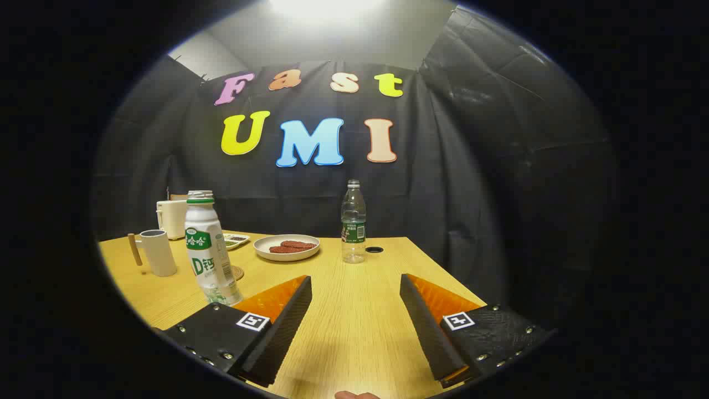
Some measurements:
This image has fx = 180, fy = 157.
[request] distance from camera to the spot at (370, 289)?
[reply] approx. 0.287 meters
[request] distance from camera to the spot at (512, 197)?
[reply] approx. 0.527 meters
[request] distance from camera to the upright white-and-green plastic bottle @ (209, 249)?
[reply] approx. 0.151 meters
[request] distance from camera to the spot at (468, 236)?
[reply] approx. 0.678 meters
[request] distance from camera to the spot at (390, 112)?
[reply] approx. 0.889 meters
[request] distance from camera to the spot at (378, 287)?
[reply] approx. 0.295 meters
